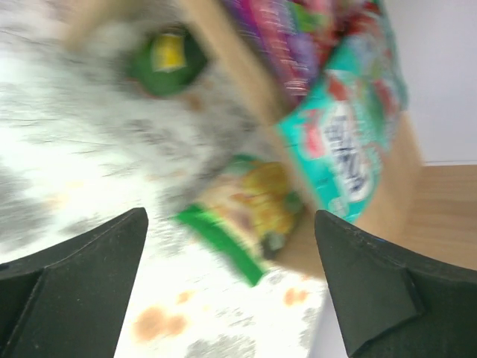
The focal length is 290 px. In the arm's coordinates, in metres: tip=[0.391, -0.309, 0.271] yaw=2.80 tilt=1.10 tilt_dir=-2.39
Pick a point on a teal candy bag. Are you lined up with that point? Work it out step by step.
Teal candy bag: at (338, 136)
Going straight down, the gripper lands at: (89, 202)
Error right in the picture ≈ 0.107 m
Error up in the picture ≈ 0.056 m
Picture right, in the arm's axes = (cos(yaw), sin(yaw)) = (cos(2.80), sin(2.80)) = (-0.942, 0.335)
Picture up, in the arm's axes = (-sin(yaw), cos(yaw)) = (-0.335, -0.942)
Move = error right × picture right + error up × picture up = 0.107 × (-0.942, 0.335) + 0.056 × (-0.335, -0.942) = (-0.120, -0.017) m
New position = tip + move = (0.391, -0.309) + (-0.120, -0.017) = (0.271, -0.326) m
Distance to move = √((-0.120)² + (-0.017)²) = 0.121 m
Lined up (within 0.02 m)? 0.121 ≥ 0.02, so no
